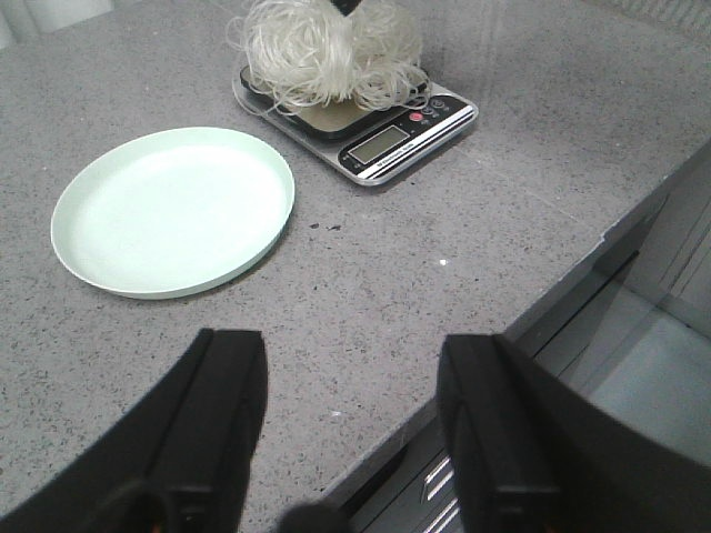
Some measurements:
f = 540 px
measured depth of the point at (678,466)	7 cm
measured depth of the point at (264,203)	44 cm
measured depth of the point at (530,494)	8 cm
